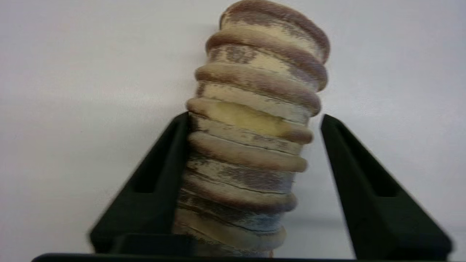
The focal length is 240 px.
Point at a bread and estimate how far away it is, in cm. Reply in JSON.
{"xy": [261, 77], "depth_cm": 10.3}
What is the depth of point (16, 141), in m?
0.17
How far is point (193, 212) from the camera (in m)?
0.11
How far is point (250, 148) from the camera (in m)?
0.10
